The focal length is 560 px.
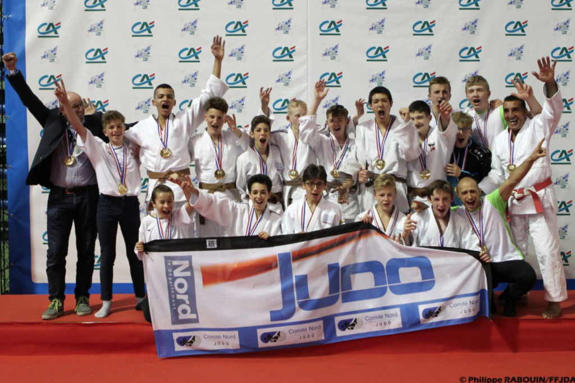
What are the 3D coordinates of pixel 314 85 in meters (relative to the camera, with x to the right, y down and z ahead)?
(0.30, -1.21, 6.44)

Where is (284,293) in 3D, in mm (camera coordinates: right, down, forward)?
(-23, 767, 4246)

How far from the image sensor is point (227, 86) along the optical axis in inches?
212

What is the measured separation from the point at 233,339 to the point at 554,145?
14.4 feet

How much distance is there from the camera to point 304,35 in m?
6.41

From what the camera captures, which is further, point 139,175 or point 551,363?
point 139,175

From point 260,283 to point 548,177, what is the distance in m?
2.64

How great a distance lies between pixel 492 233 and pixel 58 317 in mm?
3680

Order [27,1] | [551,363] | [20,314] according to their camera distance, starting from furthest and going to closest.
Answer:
[27,1], [20,314], [551,363]

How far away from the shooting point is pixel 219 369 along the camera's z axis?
13.3ft

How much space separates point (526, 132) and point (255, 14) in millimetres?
3250

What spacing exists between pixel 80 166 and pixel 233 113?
200 centimetres

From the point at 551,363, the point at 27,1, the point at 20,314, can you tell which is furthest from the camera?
the point at 27,1

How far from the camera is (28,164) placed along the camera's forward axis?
645 centimetres

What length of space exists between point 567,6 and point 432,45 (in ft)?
5.14

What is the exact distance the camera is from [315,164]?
5527 millimetres

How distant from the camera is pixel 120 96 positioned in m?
6.46

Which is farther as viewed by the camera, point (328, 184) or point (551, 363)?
point (328, 184)

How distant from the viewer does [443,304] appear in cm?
432

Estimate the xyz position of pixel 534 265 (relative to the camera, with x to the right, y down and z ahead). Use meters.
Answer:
(2.85, 0.86, 6.50)

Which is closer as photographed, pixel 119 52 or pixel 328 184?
pixel 328 184

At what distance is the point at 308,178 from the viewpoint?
15.7 feet

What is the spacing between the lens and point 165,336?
428cm
